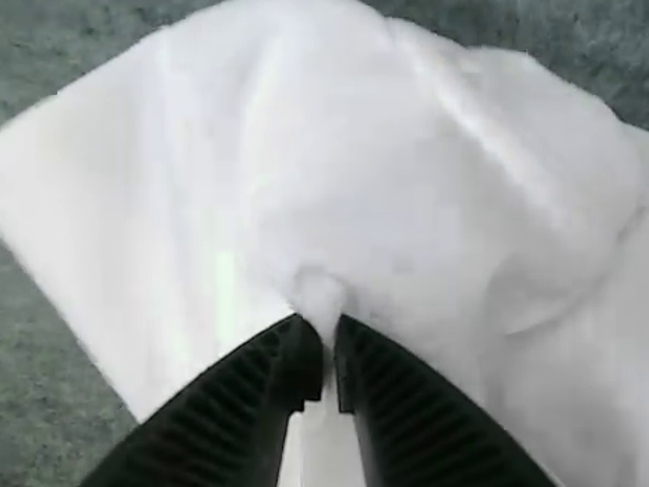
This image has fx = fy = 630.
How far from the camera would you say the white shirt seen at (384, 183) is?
0.141 m
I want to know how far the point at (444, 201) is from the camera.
0.141 m
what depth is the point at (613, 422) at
0.156 m
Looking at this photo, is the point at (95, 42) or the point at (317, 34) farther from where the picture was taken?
the point at (95, 42)
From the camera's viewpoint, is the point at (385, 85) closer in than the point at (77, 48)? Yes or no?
yes
